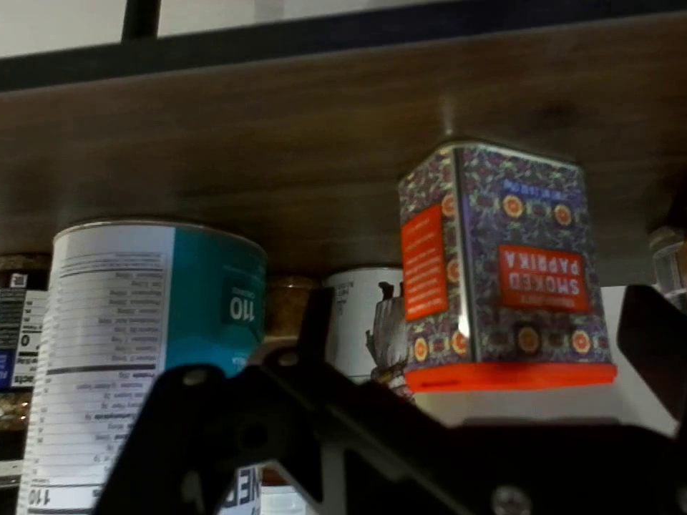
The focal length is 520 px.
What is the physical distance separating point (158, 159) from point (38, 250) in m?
0.133

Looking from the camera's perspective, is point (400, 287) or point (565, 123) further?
point (400, 287)

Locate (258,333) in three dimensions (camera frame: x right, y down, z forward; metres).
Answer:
(-0.041, 0.037, 0.260)

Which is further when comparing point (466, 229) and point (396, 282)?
point (396, 282)

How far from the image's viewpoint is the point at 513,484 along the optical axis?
0.229 ft

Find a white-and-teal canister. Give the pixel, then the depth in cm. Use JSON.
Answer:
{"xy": [139, 357], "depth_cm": 21.9}

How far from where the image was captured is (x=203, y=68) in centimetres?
14.1

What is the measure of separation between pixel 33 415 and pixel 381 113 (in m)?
0.188

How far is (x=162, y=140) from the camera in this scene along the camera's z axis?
17.5 centimetres

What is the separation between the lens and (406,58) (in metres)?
0.136

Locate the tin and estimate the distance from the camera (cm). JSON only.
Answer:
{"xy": [518, 257], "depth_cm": 16.1}

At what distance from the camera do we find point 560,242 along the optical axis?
17.0cm

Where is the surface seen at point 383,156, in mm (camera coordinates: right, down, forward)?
(14, -36, 185)

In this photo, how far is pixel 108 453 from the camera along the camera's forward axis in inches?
8.13

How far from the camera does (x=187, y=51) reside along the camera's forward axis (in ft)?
0.470

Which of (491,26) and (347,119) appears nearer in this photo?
(491,26)

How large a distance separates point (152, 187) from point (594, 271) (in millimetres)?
166

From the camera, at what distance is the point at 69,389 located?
0.217m

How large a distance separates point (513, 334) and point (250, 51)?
0.107 m
